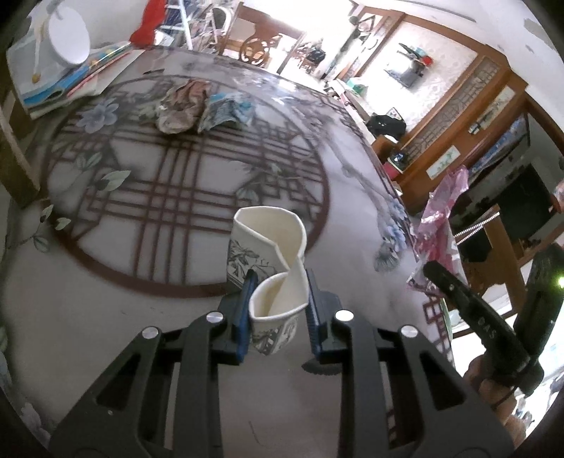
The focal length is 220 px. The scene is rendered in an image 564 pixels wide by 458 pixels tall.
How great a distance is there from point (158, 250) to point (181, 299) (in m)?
0.05

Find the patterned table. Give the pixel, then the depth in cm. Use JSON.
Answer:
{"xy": [148, 197], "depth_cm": 19.0}

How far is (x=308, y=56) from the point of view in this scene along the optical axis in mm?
3829

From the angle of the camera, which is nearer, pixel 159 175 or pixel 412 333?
pixel 412 333

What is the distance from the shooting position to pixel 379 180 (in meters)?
0.46

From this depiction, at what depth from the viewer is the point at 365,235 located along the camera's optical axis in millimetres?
315

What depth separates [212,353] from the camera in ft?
0.20

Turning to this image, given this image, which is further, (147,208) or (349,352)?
(147,208)

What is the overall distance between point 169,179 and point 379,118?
2854mm

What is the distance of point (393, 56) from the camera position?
2426 mm

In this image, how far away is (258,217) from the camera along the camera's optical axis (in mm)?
136

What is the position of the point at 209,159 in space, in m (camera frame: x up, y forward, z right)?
(0.077, 0.255, -0.089)

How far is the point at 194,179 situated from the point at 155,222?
71mm

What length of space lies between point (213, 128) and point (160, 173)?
12.3 cm

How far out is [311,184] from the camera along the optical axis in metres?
0.32

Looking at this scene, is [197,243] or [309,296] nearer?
[309,296]

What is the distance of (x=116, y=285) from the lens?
0.13 metres

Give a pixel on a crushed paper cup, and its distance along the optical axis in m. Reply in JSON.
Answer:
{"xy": [270, 268], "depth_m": 0.115}

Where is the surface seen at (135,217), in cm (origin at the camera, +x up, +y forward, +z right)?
(0.4, 17.3, -13.7)
